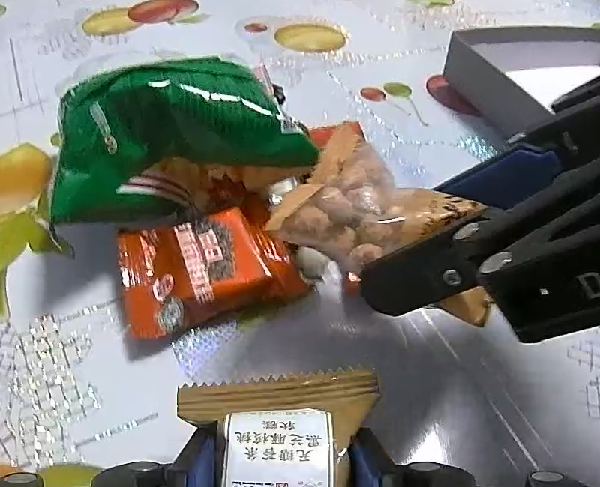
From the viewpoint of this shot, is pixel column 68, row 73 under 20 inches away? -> yes
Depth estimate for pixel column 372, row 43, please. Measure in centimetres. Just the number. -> 42.1
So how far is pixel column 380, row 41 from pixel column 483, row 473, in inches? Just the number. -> 13.4
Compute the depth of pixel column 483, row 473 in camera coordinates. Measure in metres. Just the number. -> 0.192
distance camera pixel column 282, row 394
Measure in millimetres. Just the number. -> 155
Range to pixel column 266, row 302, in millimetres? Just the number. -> 242
